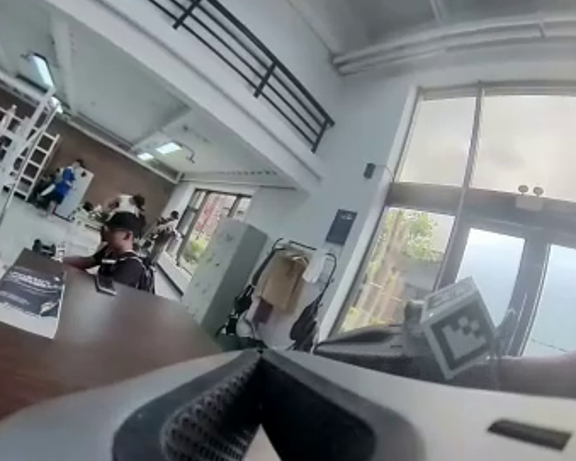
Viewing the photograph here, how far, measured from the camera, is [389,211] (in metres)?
3.288

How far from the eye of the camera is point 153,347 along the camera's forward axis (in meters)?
0.689

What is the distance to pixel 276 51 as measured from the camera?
10.376 ft

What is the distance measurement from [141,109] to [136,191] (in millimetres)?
3101

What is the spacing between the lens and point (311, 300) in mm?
3002

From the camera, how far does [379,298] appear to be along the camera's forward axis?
2.961m

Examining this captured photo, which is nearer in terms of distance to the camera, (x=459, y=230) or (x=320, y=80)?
(x=459, y=230)

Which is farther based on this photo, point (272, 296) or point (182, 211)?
point (182, 211)

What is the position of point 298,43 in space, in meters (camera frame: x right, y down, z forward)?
(0.222, -2.838, 3.375)

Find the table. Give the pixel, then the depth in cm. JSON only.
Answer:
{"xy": [55, 356], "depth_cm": 38.9}

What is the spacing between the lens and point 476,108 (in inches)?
111.98

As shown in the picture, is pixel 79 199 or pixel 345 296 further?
pixel 79 199

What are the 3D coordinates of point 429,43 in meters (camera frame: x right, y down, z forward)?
(2.066, -2.585, 2.937)

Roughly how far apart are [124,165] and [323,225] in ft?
18.006

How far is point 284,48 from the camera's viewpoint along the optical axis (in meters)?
3.245

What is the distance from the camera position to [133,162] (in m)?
5.878

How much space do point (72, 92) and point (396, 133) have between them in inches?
228.36

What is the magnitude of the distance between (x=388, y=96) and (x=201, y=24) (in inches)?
110.50
